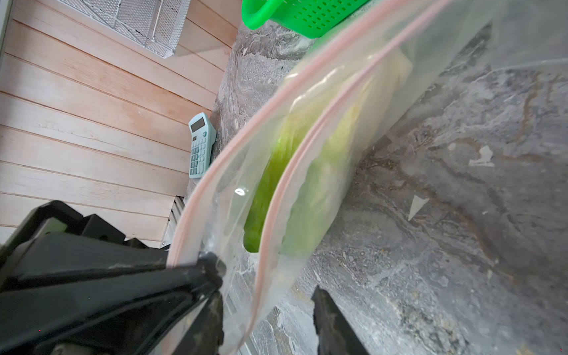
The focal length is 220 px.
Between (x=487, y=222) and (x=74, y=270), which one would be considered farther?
(x=487, y=222)

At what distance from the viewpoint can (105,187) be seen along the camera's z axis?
21.80 inches

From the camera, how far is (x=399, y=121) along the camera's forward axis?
8.03 inches

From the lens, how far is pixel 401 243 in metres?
0.18

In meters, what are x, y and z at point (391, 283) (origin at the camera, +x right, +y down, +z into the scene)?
(0.084, 0.077, 0.181)

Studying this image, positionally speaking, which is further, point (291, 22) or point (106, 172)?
point (106, 172)

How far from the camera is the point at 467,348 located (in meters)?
0.14

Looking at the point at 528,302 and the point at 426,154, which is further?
the point at 426,154

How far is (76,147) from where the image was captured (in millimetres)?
498

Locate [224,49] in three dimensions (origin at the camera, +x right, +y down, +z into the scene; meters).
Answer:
(-0.174, -0.347, 0.636)

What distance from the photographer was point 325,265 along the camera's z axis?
0.23m

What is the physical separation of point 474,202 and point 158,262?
18.8 centimetres

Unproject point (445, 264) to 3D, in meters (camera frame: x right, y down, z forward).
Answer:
(0.109, 0.055, 0.159)

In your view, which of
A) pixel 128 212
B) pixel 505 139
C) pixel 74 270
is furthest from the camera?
pixel 128 212

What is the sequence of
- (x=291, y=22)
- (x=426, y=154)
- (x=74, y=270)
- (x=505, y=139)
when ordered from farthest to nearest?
(x=291, y=22)
(x=426, y=154)
(x=505, y=139)
(x=74, y=270)

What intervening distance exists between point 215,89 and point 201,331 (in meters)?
0.68

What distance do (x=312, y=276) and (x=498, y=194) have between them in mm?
163

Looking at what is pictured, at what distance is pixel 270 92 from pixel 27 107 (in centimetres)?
52.1

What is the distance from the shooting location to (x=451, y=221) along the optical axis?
162 millimetres

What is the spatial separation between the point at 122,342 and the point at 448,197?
209mm

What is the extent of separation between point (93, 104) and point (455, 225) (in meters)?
0.69

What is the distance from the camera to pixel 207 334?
2.56 inches

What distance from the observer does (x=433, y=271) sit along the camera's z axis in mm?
163
